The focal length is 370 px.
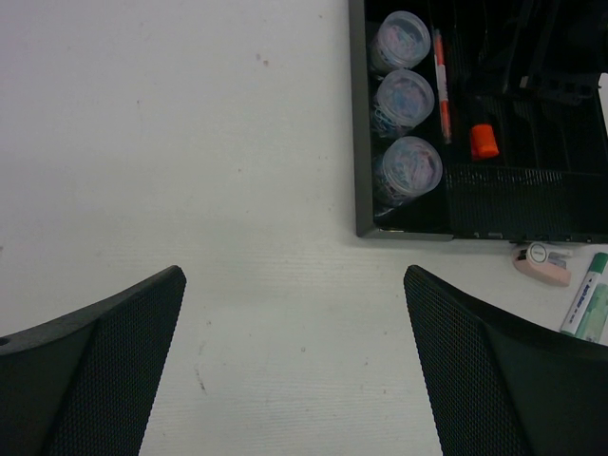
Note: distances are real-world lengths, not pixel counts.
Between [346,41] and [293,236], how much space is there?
24.8 cm

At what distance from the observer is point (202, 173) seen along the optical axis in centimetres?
37.1

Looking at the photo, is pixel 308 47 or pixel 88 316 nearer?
pixel 88 316

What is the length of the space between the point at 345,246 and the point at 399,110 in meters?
0.15

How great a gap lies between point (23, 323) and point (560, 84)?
0.49 meters

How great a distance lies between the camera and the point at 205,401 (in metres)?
0.33

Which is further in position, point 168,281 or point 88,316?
point 168,281

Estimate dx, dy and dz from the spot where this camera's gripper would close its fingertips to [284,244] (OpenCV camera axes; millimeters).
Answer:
(-18, -11, 224)

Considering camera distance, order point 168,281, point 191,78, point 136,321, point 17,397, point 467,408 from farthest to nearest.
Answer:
1. point 191,78
2. point 168,281
3. point 136,321
4. point 467,408
5. point 17,397

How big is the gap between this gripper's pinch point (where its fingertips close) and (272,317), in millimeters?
216

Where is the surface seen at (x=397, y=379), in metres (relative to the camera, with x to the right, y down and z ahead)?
(0.087, 0.147, 0.366)

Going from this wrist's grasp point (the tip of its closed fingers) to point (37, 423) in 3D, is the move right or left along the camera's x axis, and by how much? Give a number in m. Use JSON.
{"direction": "left", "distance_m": 0.046}

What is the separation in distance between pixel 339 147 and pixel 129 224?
228 millimetres

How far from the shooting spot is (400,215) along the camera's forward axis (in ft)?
1.27

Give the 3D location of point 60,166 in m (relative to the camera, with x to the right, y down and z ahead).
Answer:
(-0.235, -0.061, 0.345)

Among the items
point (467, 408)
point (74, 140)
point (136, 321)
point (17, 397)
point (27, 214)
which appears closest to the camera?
point (17, 397)

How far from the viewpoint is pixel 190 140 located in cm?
37.5

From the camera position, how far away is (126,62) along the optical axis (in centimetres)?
37.9

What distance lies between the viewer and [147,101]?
375 millimetres

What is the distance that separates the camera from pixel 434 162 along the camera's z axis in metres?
0.37

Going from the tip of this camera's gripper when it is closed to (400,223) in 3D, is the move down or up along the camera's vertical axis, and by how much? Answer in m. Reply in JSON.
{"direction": "up", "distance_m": 0.032}

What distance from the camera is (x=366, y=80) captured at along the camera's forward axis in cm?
37.7

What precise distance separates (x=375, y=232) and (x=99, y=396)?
296 millimetres

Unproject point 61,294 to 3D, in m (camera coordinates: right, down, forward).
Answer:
(-0.219, 0.056, 0.322)

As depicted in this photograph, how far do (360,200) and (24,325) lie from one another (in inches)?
12.71

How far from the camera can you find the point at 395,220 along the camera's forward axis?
38.7 centimetres

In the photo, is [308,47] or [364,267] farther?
[308,47]
